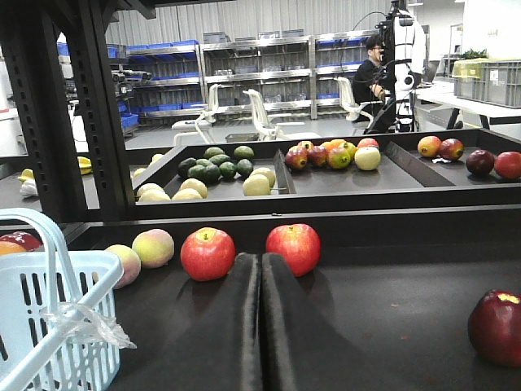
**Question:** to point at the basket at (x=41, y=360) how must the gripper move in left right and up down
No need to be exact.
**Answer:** left 179 millimetres and down 188 millimetres

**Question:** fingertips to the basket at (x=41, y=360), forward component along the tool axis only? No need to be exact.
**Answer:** ~164 millimetres

